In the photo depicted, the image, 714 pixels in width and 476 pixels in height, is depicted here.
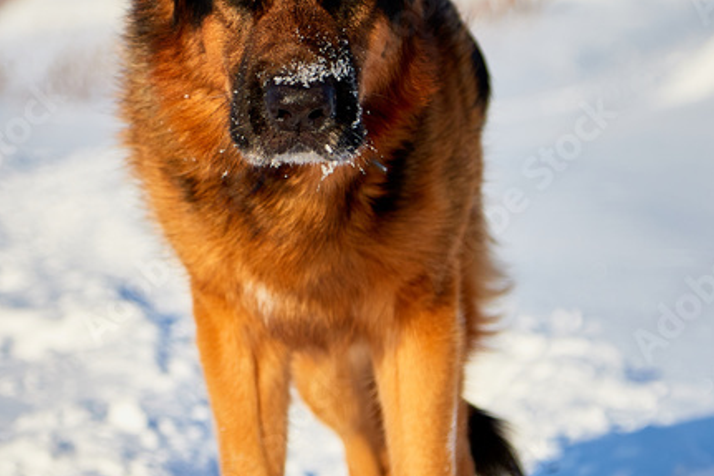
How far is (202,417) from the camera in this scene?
5191mm

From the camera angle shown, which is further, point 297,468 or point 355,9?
point 297,468

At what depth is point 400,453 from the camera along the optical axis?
10.1ft

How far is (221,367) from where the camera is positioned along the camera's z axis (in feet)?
10.2

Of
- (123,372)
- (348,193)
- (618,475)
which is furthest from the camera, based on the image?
(123,372)

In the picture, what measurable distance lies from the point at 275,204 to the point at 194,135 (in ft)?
1.01

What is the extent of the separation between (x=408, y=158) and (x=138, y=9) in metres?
0.91

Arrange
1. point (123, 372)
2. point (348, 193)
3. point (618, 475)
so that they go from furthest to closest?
point (123, 372) → point (618, 475) → point (348, 193)

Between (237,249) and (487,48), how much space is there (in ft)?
40.3

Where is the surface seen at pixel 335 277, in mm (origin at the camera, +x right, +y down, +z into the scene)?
(-54, 99, 3058)

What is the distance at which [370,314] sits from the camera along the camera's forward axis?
123 inches

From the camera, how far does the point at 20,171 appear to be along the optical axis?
9.99 meters

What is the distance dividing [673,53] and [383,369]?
39.6 ft

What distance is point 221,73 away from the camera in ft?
10.2

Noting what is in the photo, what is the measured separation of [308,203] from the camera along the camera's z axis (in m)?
3.06

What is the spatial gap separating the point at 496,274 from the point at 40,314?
2.86 meters

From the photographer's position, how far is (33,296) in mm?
6408

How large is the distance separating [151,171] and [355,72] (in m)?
0.72

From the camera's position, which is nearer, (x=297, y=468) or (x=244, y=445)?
(x=244, y=445)

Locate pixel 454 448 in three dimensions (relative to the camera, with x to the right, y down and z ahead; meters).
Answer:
(0.25, 0.55, 3.21)

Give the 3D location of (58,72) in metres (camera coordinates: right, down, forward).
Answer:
(-3.62, -2.01, 14.83)

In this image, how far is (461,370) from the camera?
3262 mm

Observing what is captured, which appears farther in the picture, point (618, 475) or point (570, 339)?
point (570, 339)
